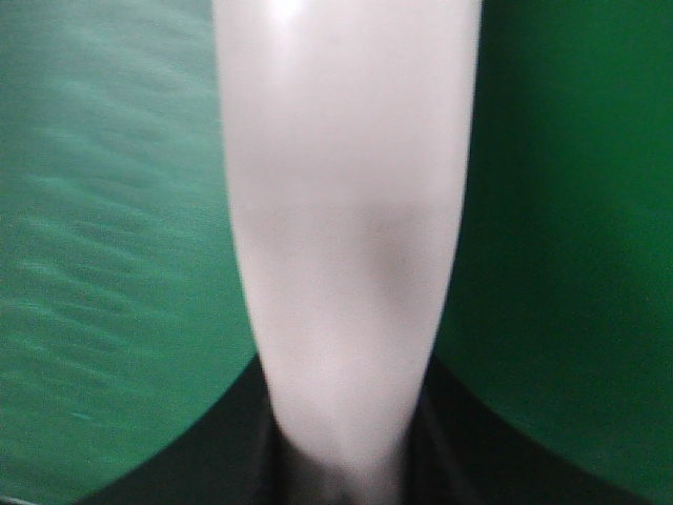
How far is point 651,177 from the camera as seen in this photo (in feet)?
0.568

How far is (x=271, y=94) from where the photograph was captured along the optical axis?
0.236 feet

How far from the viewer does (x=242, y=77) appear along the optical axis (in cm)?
7.3

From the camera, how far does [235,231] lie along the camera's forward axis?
8.6 centimetres

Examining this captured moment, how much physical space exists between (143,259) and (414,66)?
0.420 ft

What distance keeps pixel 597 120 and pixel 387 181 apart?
4.43 inches

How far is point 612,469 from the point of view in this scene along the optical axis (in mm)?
243

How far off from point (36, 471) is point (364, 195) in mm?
264

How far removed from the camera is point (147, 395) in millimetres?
238

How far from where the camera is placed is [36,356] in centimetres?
23.5

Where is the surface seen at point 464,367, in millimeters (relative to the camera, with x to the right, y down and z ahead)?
(56, 59, 232)

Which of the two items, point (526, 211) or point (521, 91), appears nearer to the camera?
point (521, 91)

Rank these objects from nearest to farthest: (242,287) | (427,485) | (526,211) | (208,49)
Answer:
(427,485) < (208,49) < (242,287) < (526,211)

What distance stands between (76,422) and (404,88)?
23.9 centimetres

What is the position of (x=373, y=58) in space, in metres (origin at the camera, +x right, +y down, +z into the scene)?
(0.005, -0.024, 0.070)

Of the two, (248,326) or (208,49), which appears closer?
(208,49)

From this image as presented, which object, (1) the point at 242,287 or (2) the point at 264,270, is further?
(1) the point at 242,287

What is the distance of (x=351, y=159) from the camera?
0.245 feet

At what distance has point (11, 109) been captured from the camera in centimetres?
17.1

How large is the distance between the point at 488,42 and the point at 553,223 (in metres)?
0.074

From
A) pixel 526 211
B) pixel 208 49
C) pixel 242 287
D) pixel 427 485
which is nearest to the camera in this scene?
pixel 427 485

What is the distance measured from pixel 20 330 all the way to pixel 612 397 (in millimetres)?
257

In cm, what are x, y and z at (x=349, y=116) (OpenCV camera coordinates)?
(0.2, -1.7, 7.3)
